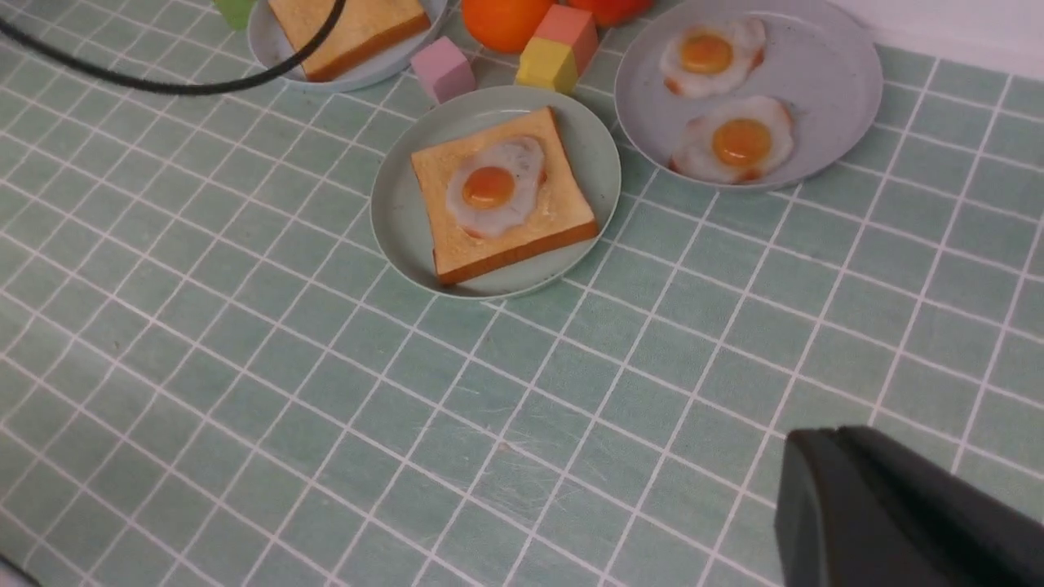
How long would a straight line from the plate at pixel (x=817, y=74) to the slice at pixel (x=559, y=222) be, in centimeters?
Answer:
Roughly 22.7 cm
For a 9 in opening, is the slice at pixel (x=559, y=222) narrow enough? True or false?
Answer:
True
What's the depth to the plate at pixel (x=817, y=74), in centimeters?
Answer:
Roughly 55.1 cm
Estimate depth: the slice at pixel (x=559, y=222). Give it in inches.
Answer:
Roughly 20.1 in
